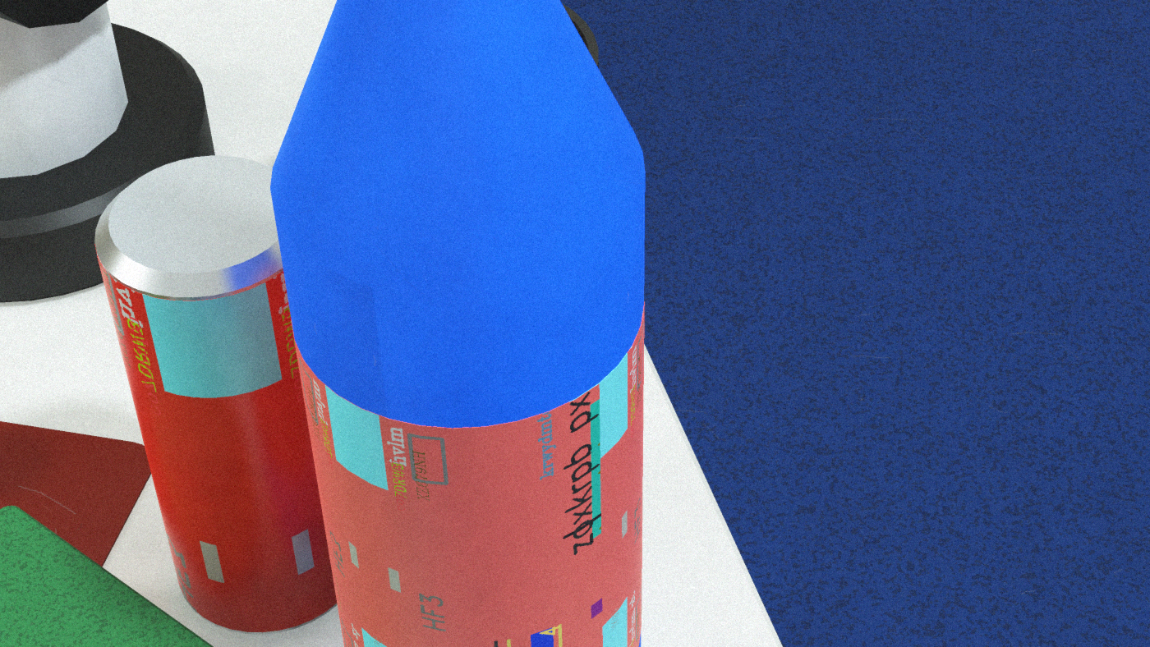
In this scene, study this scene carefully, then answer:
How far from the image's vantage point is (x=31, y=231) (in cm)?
61.6

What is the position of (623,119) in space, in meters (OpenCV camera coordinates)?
(0.010, -0.041, 0.380)

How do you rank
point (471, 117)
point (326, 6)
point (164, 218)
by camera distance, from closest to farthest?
1. point (471, 117)
2. point (164, 218)
3. point (326, 6)

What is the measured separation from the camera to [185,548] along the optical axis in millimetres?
512

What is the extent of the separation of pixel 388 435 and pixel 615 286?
0.056 m

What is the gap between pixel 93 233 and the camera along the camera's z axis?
625 mm

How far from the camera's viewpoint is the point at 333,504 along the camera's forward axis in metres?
0.422

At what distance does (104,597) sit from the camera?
49.1cm

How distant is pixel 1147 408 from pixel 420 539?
1531 mm

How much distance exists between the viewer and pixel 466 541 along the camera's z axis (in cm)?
40.5

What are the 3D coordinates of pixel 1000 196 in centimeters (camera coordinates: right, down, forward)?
(46.4, -13.8, 206.3)

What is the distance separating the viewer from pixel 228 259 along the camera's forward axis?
44.6 cm

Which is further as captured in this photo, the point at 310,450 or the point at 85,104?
the point at 85,104

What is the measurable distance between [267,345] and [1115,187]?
5.744 feet

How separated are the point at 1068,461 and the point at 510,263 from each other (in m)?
1.500

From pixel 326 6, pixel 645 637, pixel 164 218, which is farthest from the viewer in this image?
pixel 326 6

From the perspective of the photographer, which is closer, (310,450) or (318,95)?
(318,95)

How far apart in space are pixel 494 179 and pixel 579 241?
23mm

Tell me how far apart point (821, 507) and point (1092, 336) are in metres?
0.370

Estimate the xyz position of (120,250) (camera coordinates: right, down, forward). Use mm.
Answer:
(-108, -17, 449)

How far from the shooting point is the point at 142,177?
46.9cm

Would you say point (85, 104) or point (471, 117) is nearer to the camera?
point (471, 117)

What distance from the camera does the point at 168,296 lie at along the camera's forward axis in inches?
17.43
